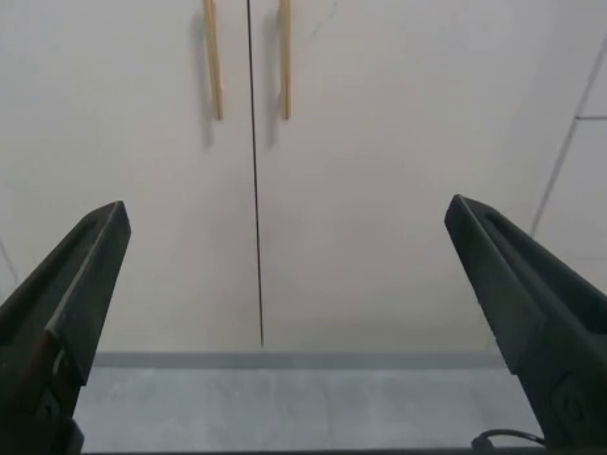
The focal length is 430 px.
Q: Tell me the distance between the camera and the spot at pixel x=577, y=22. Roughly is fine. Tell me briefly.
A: 49 centimeters or so.
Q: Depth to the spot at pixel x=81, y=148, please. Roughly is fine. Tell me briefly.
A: 51 centimeters.
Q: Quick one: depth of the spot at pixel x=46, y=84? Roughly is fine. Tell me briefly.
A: About 46 centimeters.
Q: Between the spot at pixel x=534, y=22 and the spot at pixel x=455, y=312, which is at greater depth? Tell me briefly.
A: The spot at pixel x=455, y=312, by depth.
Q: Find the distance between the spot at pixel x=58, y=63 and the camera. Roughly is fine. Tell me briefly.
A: Close to 45 centimeters.
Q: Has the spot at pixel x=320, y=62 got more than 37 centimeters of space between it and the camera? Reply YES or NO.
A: YES
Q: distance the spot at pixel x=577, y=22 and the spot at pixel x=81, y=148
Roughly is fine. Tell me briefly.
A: Roughly 59 centimeters in a straight line.
